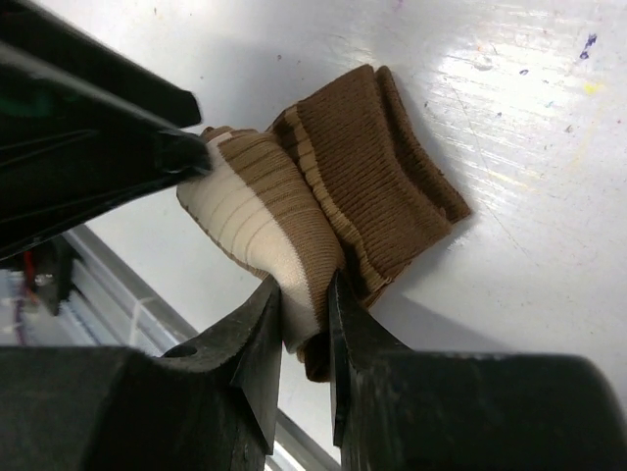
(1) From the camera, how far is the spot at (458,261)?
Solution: 13.2 cm.
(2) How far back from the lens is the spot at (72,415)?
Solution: 3.1 cm.
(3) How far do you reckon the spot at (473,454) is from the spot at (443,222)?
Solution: 10.2 cm.
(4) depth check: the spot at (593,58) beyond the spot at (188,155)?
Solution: No.
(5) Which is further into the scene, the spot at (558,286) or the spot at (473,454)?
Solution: The spot at (558,286).
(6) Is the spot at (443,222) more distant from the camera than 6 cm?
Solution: Yes.
